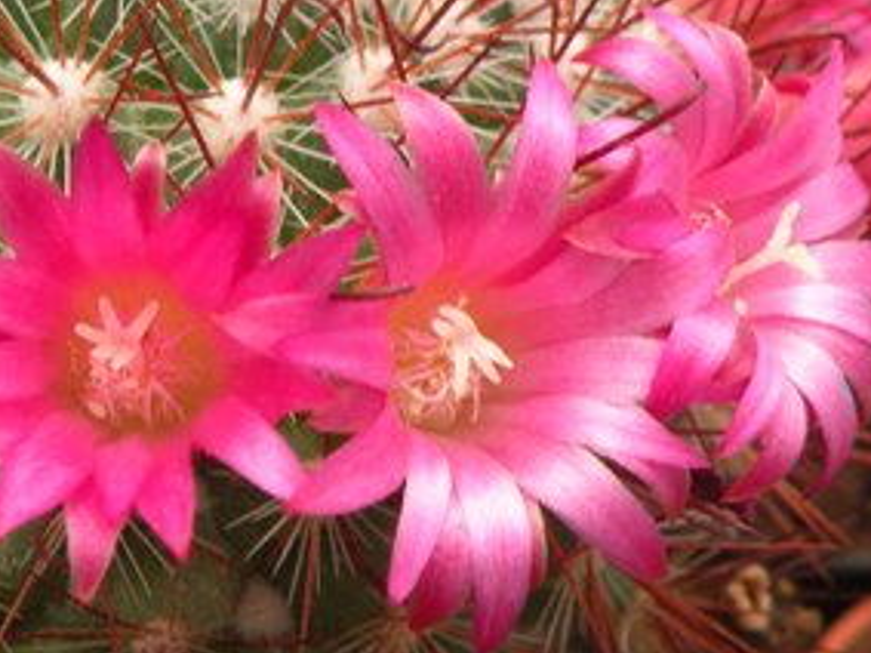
### Report the depth value at the pink flower at pixel 500,368. Spell it out.
twelve centimetres

### Next, the distance between the pink flower at pixel 500,368 and the flower petal at pixel 420,515. Spell it out.
one centimetre

### Give the depth of the flower petal at pixel 420,515 relative to the camera. Spell it out.
eleven centimetres

### Estimate how far from the lens the pink petal at pixel 497,546 is. Spell it out.
eleven centimetres

### Say the depth of pixel 32,72. Spell it out.
thirteen centimetres

### Can you tell how far pixel 570,309 is from the camera? Spell it out.
twelve centimetres

### How far away does pixel 115,254 sit from the point where this was shot? Spell it out.
eleven centimetres

